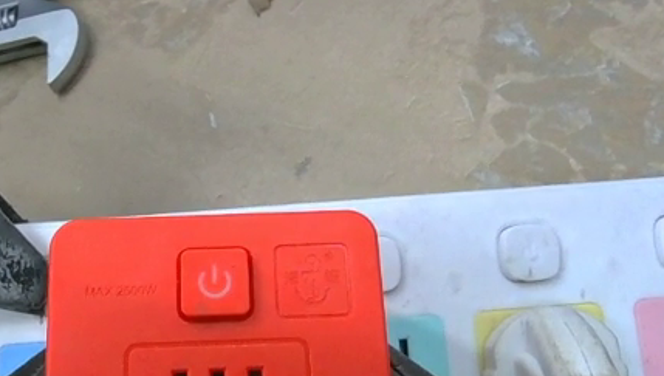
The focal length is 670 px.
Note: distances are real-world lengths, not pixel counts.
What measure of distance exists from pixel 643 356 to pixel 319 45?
207mm

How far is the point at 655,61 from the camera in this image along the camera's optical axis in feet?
0.968

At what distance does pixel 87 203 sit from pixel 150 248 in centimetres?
20.8

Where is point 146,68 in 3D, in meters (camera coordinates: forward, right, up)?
(0.339, -0.096, 0.061)

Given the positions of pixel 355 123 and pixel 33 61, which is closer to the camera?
pixel 355 123

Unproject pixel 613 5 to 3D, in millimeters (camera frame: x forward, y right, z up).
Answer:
(311, 117, 77)

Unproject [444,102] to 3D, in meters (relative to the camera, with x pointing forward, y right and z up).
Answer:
(0.301, 0.047, 0.036)

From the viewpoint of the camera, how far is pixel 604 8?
1.022ft

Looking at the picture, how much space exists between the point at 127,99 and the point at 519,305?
0.229 meters

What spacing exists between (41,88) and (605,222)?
0.283m

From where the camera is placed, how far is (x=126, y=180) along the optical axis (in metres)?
0.308

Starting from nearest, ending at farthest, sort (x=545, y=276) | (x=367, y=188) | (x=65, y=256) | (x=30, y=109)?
(x=65, y=256) → (x=545, y=276) → (x=367, y=188) → (x=30, y=109)

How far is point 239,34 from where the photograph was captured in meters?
0.339

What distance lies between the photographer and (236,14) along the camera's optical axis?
1.135 feet

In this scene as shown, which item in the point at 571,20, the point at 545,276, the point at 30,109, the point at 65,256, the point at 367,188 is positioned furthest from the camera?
the point at 30,109

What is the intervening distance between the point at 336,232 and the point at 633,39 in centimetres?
23.0

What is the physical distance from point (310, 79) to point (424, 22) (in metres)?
0.058

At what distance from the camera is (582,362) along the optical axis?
15.3 cm

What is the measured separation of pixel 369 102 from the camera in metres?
0.307

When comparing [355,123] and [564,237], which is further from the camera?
[355,123]

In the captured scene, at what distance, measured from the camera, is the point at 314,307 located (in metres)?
0.114

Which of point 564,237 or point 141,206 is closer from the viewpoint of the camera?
point 564,237

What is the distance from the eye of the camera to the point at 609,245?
184 mm
